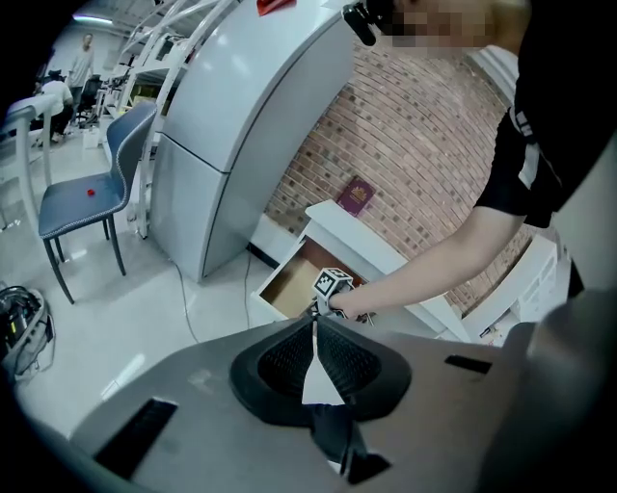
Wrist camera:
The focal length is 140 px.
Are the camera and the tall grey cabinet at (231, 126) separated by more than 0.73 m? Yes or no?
no
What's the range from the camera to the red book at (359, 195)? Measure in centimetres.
approximately 85.6 cm
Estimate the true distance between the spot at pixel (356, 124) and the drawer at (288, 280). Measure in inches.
approximately 38.7 in
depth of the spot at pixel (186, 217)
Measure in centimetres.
approximately 52.6 cm
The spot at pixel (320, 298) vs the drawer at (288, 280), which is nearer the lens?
the spot at pixel (320, 298)
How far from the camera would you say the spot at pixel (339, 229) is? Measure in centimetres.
approximately 49.0 cm
